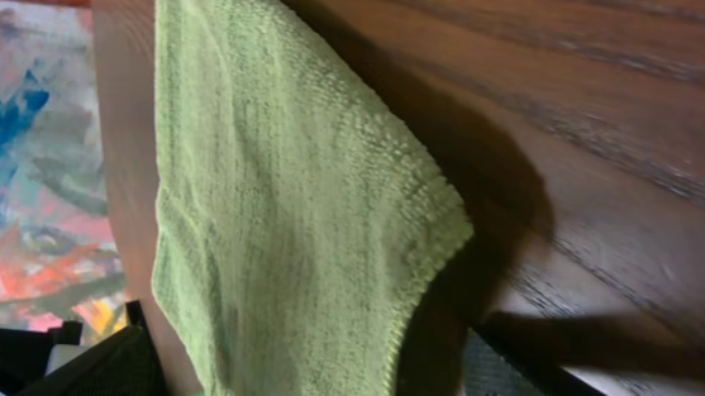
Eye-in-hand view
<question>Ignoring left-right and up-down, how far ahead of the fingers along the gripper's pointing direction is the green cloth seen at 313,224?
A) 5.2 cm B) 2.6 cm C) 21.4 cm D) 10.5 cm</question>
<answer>A</answer>
